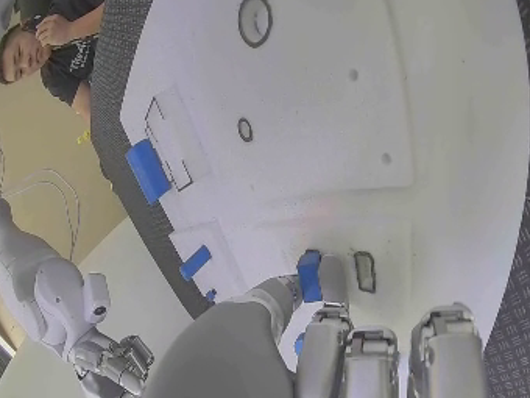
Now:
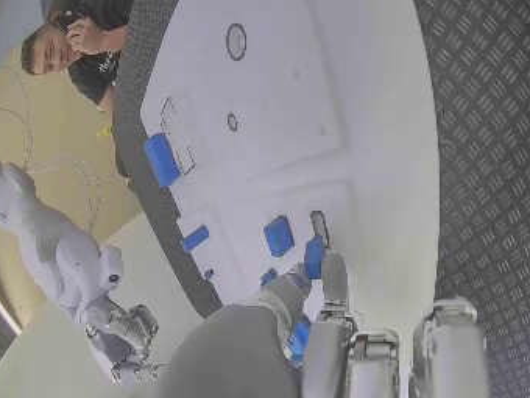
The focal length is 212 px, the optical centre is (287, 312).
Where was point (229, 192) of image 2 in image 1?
[239, 214]
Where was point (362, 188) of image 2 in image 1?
[428, 234]
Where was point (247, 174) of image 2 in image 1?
[266, 196]
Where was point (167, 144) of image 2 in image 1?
[154, 152]
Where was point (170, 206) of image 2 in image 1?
[162, 224]
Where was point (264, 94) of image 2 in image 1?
[298, 96]
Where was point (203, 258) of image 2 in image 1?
[204, 280]
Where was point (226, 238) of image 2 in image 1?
[233, 261]
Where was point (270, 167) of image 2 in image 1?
[302, 193]
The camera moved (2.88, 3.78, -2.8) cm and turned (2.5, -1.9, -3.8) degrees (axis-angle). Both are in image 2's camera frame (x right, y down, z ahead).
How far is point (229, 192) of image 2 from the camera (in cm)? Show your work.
In image 1: (239, 214)
Lens distortion: too large to triangulate
Depth ≈ 20.3 cm
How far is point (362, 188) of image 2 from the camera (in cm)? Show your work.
In image 1: (428, 234)
Lens distortion: too large to triangulate
Depth ≈ 11.5 cm
